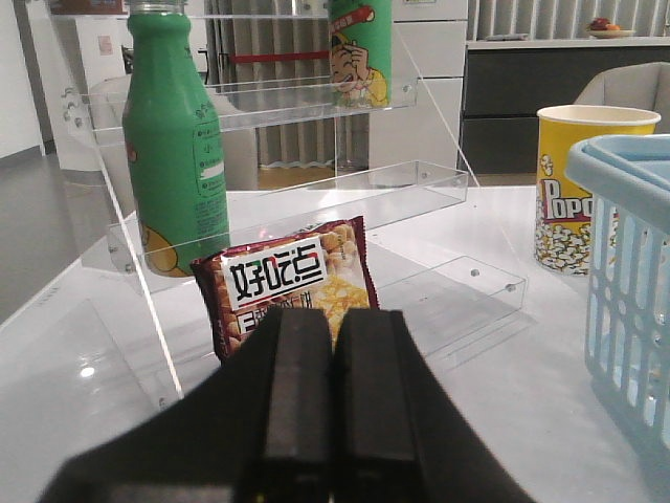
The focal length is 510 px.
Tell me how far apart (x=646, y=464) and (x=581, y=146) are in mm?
215

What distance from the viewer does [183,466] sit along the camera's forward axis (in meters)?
0.06

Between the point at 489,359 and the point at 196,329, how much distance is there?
276 millimetres

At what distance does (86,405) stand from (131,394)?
0.107 feet

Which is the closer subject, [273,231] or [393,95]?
[273,231]

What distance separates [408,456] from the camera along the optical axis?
7.0 centimetres

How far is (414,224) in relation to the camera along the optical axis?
0.76 meters

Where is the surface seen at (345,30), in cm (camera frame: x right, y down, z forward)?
(1.0, -19.7, 51.4)

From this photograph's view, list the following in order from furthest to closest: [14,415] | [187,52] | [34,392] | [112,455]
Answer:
1. [34,392]
2. [14,415]
3. [187,52]
4. [112,455]

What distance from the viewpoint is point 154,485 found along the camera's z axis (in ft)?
0.19

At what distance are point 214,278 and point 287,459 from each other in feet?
0.93

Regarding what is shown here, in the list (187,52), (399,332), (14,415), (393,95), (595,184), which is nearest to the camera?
(399,332)

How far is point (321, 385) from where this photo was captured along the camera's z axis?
8.8 cm

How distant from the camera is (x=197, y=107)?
1.153 feet

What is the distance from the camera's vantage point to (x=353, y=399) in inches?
3.18

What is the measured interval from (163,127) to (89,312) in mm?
288

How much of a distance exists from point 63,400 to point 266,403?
401mm

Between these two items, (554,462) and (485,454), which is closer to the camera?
(485,454)

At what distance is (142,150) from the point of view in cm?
35.0

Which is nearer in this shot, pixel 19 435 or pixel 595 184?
pixel 595 184

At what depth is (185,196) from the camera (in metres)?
0.36

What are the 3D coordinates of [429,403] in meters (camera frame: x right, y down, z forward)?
(0.015, 0.028, 0.083)

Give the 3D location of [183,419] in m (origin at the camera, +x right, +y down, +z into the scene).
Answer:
(-0.022, 0.027, 0.073)
